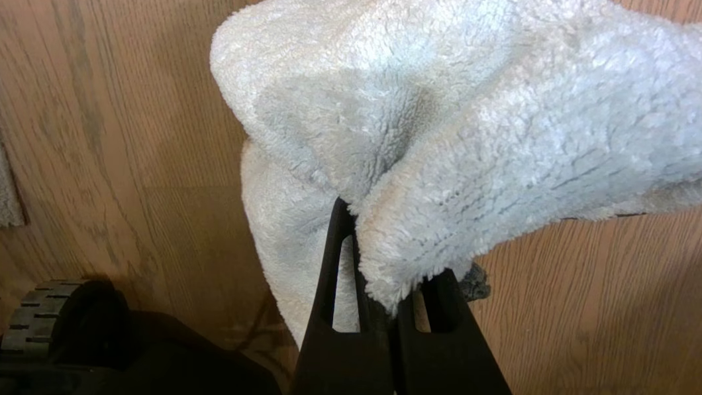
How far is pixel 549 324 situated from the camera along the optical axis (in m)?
0.545

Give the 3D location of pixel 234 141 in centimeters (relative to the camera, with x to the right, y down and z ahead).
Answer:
(-12.5, -5.9, 45.2)

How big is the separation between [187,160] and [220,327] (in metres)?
0.223

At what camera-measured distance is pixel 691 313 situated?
52.5 centimetres

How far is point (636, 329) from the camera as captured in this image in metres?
0.540

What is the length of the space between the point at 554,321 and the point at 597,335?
6.1 centimetres

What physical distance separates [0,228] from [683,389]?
0.901m

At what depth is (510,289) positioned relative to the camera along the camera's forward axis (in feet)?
1.728

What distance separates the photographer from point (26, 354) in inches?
15.42

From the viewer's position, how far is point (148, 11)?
0.405 metres

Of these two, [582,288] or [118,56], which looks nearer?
[118,56]

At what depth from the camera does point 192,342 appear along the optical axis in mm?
543

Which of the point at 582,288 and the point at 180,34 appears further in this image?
the point at 582,288

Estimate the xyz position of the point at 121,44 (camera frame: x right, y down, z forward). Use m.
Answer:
(-0.226, -0.150, 0.415)

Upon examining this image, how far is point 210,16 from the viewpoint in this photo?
0.407 metres

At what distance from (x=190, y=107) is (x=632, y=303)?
57.1 centimetres

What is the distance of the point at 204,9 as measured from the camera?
0.405 metres

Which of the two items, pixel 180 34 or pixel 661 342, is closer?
pixel 180 34

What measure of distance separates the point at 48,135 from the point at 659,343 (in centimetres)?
77.7

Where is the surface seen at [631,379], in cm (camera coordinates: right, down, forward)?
(38.1, 24.7, 56.7)

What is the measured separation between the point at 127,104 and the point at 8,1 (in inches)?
5.34
